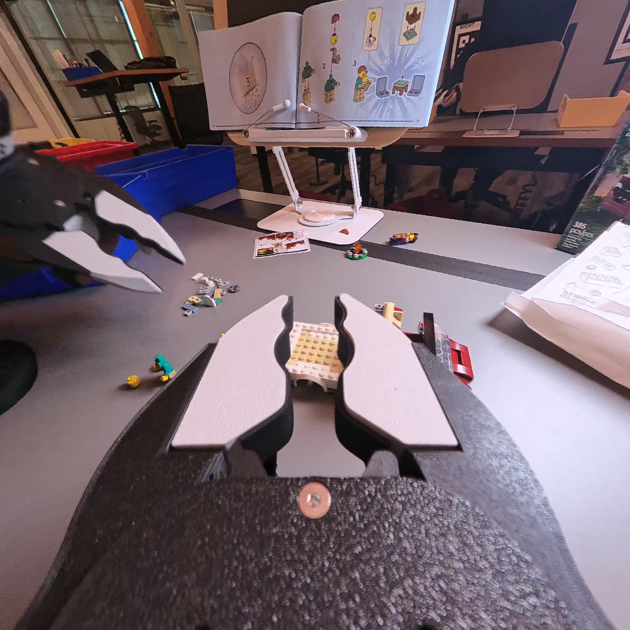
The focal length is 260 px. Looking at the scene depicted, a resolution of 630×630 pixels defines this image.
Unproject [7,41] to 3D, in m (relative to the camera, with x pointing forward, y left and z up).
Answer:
(4.105, 4.783, 4.243)

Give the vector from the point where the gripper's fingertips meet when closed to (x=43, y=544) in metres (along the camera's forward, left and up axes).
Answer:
(0.028, 0.177, -0.158)

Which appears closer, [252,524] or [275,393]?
[252,524]

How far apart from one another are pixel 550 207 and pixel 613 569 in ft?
6.352

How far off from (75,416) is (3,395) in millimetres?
80

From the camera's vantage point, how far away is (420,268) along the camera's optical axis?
38.1cm

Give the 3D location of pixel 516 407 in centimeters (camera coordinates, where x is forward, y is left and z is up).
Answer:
(21.5, -16.4, -7.5)

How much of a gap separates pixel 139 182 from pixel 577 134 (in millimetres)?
1612

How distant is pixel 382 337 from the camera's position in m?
0.098

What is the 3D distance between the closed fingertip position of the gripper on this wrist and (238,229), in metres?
0.465

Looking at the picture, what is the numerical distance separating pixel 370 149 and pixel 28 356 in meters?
2.123

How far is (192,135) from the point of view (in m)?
3.376

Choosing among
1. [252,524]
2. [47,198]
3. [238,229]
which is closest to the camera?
[252,524]

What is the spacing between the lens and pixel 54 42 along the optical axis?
4.284 meters

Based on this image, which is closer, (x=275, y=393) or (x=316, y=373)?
(x=275, y=393)

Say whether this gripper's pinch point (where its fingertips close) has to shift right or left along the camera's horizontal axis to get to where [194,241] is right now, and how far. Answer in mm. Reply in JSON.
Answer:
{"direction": "left", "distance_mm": 237}

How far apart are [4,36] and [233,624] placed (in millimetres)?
7580

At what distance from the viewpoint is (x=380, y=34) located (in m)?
0.316

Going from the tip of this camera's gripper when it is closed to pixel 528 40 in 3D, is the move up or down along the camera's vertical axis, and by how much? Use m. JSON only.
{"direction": "up", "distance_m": 1.072}

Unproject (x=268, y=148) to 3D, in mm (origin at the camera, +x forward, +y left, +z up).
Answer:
(4622, 812, 2912)

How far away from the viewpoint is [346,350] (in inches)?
3.88

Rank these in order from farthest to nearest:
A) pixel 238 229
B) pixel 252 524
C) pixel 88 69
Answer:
1. pixel 88 69
2. pixel 238 229
3. pixel 252 524

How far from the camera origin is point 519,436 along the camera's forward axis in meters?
0.199

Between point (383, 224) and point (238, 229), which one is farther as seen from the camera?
point (238, 229)

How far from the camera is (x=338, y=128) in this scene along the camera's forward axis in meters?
0.369

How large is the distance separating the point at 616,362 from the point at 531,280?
0.491 feet

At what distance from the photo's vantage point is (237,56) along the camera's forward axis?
0.405 meters
